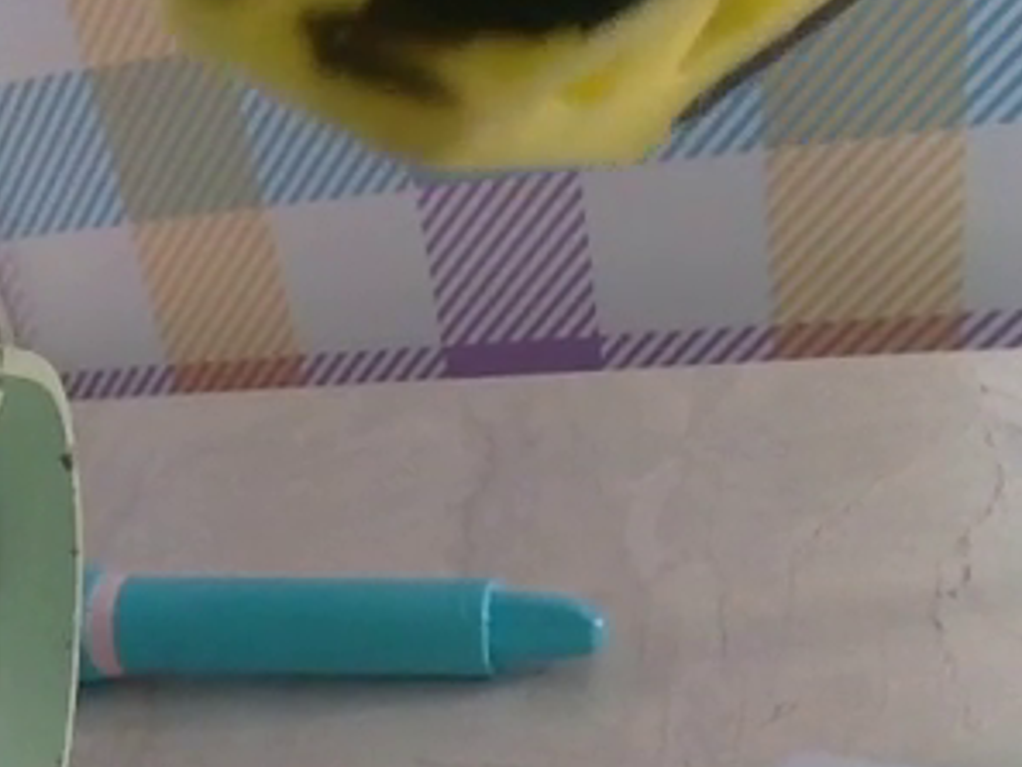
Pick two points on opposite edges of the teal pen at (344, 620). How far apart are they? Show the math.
Physical span ≈ 3.4 cm
Edge pixels: (344, 579), (344, 679)
Span in the image = 679 − 579 = 100 px
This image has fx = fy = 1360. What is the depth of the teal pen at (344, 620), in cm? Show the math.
Depth = focal length × physical span / span in the image = 1360 × 3.4 / 100 = 46.2 cm
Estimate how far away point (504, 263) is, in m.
0.715
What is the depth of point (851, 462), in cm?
52.1
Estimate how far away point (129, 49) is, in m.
0.726
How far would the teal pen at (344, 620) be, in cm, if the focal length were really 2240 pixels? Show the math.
Depth = focal length × physical span / span in the image = 2240 × 3.4 / 100 = 76.2 cm
